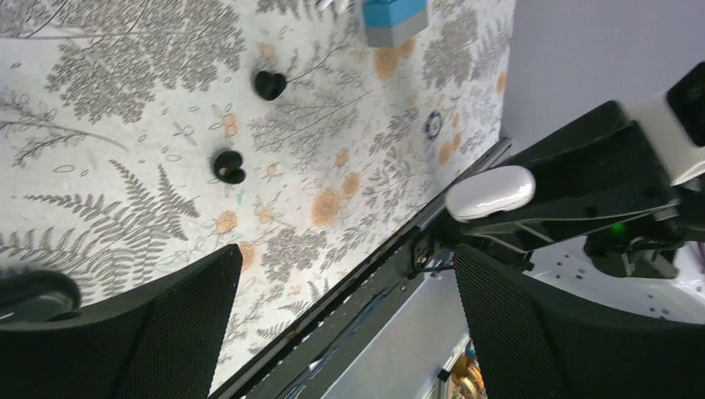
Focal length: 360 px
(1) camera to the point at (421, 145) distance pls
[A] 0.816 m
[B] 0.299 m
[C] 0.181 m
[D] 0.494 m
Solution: [D] 0.494 m
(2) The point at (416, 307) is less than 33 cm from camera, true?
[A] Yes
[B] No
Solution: [B] No
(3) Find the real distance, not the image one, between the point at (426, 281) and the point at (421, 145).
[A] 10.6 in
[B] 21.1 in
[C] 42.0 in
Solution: [A] 10.6 in
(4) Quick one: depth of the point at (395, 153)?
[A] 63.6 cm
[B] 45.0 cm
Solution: [B] 45.0 cm
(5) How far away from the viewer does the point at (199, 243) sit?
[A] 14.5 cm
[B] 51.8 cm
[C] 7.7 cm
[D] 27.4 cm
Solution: [D] 27.4 cm
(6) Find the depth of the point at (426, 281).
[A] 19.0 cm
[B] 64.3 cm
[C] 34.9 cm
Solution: [B] 64.3 cm
